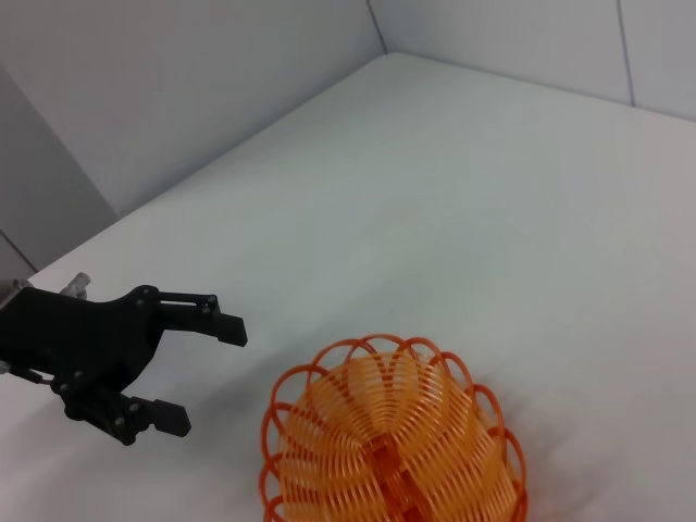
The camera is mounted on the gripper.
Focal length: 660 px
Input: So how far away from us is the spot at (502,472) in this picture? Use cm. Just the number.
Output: 29.8
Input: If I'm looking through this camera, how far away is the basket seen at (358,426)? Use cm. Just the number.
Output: 37.5
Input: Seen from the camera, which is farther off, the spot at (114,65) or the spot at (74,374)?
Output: spot at (114,65)
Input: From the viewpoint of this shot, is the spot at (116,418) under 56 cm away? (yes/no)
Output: yes
